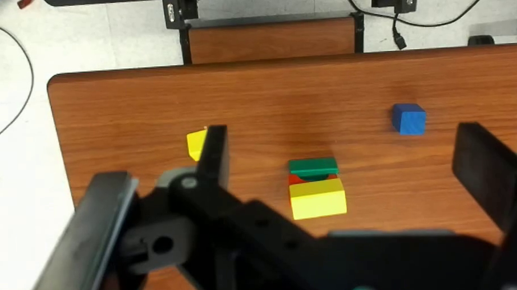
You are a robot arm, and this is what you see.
Query: If you stuck a marker halfway between the blue cube at pixel (x=408, y=114) and the yellow block at pixel (x=316, y=196), which side of the marker would the yellow block at pixel (x=316, y=196) be on, left or right?
Result: Left.
Query: If the picture were mirrored vertically, on which side of the yellow block at pixel (x=316, y=196) would the blue cube at pixel (x=408, y=114) show up, right or left?
Result: Right.
